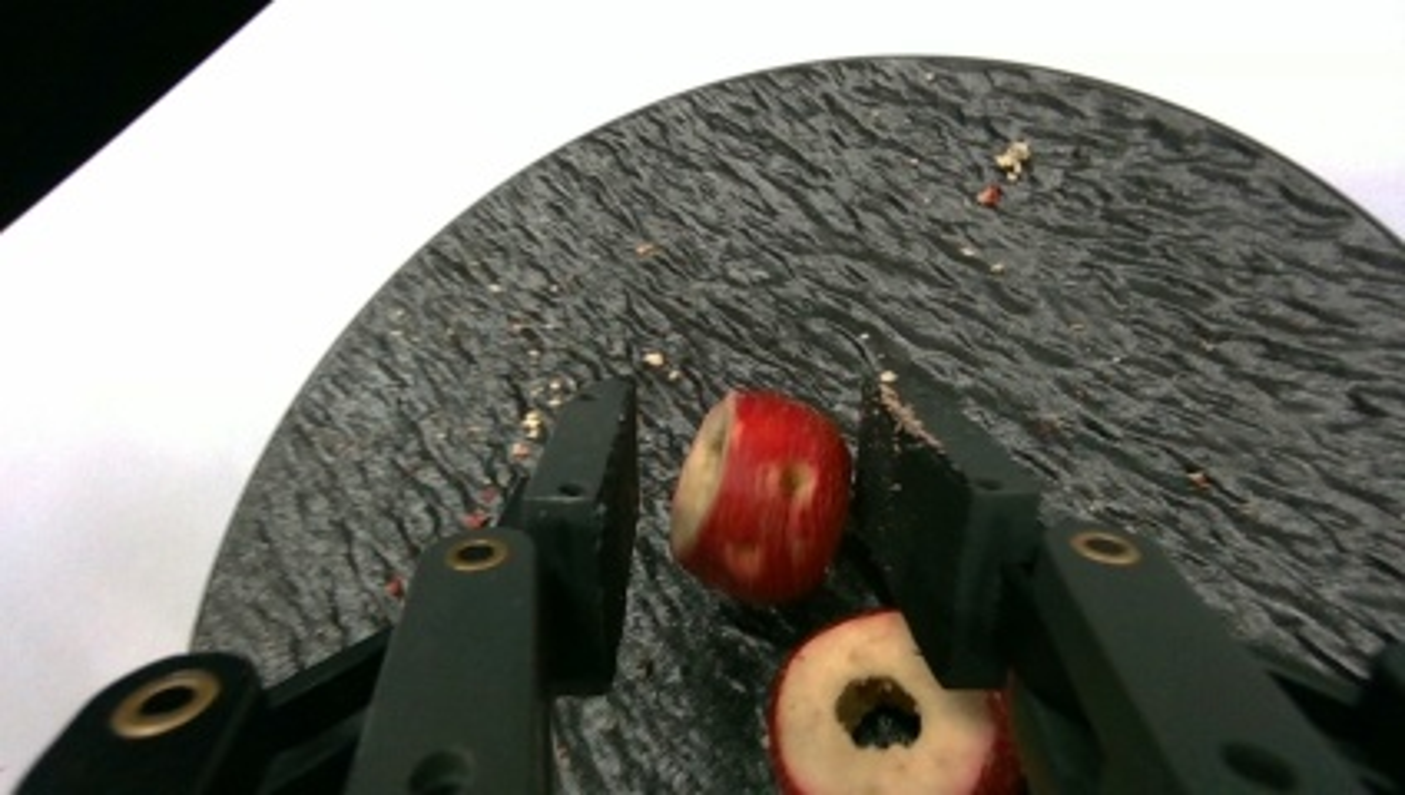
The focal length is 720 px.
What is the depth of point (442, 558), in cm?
6.8
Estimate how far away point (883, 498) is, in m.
0.090
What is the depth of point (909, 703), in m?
0.074
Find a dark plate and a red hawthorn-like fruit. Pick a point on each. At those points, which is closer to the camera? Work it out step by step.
Dark plate: pixel (1154, 313), depth ≈ 11.1 cm
Red hawthorn-like fruit: pixel (767, 468), depth ≈ 9.0 cm
Compare the depths: 9.0 < 11.1
Closer to the camera: red hawthorn-like fruit
